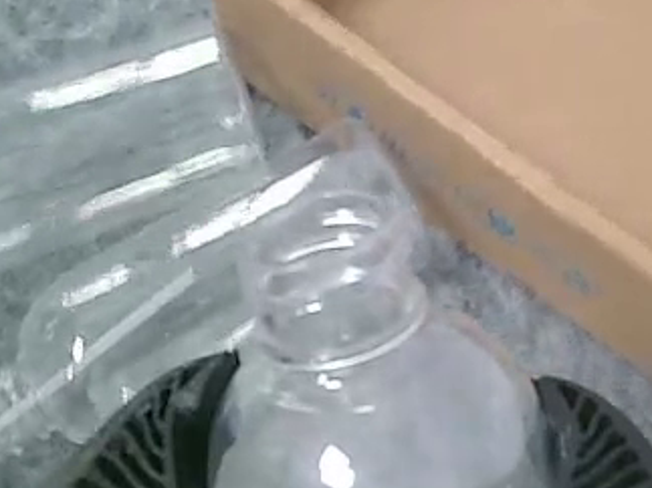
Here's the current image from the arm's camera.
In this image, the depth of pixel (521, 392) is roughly 12.3 cm.
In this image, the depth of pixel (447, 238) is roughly 25.0 cm.
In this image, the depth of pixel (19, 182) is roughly 25.9 cm.
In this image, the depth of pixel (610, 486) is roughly 10.1 cm.
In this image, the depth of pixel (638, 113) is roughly 26.4 cm.
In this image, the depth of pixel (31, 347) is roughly 23.3 cm.
